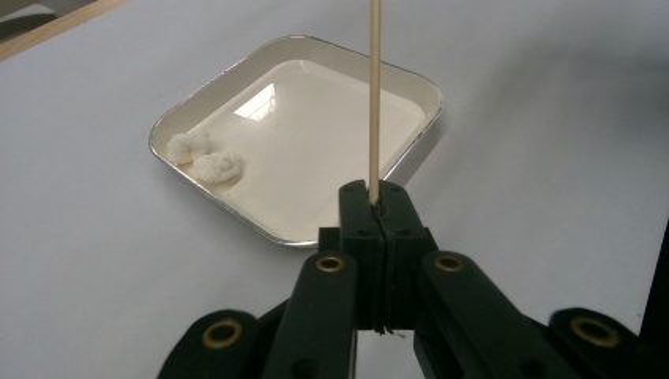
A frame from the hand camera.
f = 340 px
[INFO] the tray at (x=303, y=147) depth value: 0.22 m
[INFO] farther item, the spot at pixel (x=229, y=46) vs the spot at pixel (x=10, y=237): The spot at pixel (x=229, y=46)
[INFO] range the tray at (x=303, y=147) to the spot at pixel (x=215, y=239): 0.08 m
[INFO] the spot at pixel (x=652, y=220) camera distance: 0.18 m
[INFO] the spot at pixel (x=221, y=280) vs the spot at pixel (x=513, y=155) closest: The spot at pixel (x=221, y=280)
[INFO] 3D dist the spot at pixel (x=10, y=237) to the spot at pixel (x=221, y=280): 0.14 m
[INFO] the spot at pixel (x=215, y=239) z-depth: 0.19 m
